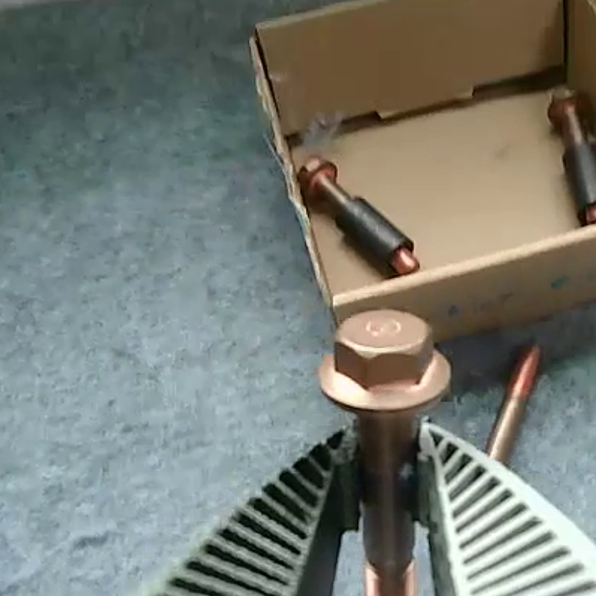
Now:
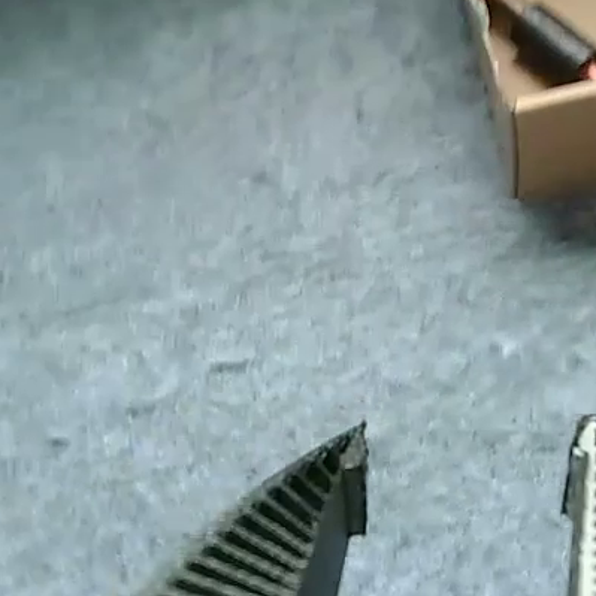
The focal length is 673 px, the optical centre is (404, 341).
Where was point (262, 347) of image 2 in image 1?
[123, 519]
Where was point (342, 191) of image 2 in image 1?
[196, 364]
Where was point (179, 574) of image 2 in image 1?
on the gripper
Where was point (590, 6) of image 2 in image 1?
[401, 199]
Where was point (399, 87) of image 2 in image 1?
[245, 268]
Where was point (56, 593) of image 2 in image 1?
out of view
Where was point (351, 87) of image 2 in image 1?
[202, 268]
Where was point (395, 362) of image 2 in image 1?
hidden
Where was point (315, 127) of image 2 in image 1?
[170, 305]
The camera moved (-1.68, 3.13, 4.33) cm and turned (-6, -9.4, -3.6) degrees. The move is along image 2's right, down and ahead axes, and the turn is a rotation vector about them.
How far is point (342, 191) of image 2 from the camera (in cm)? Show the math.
Same point in image 1: (196, 364)
Lens distortion: small
Corrected for the turn = (196, 364) rotated by (6, 9.4, 3.6) degrees = (313, 284)
Shift in y = 284 − 191 = 93 px
Pixels from centre = 284 − 341 = -57 px
Depth = (focal length × move down − pixels from centre × move ahead) ÷ shift = (673 × 3.13 − (-57) × 4.33) ÷ 93 = (2106.49 − (-246.81)) ÷ 93 = 2353.3 ÷ 93 = 25.3 cm
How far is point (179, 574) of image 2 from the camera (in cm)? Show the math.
Same point in image 1: it moves with the camera, so can't triangulate
Estimated depth ≈ 8.9 cm
